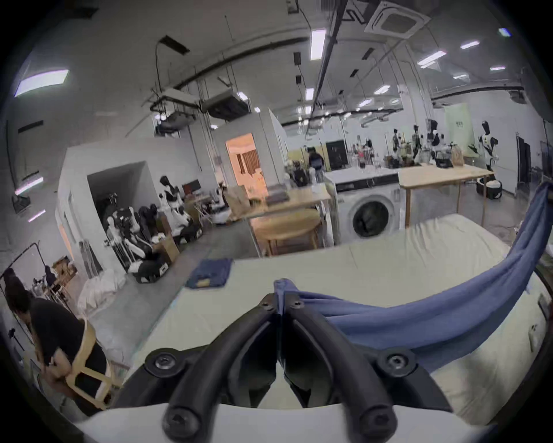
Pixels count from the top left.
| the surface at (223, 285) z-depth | 0.81 metres |
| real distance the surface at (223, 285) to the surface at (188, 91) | 6.43 metres |
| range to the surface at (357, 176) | 1.23 metres |
